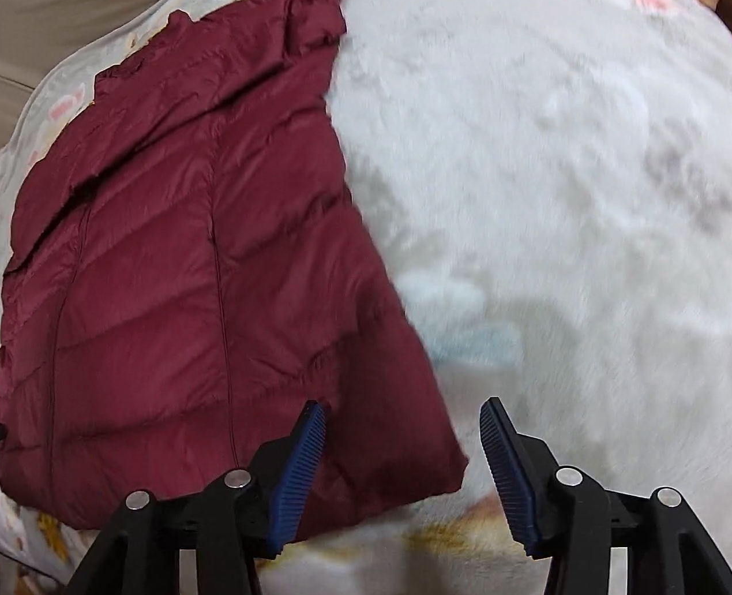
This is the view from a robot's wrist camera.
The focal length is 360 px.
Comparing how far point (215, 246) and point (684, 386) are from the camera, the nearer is point (684, 386).
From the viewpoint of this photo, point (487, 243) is 15.2 cm away.
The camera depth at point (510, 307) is 13.7 cm.
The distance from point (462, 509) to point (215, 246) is 17.3 cm.
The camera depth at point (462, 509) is 11.2 cm.
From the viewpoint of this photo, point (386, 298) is 14.0 cm away.
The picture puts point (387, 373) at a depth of 12.7 cm.
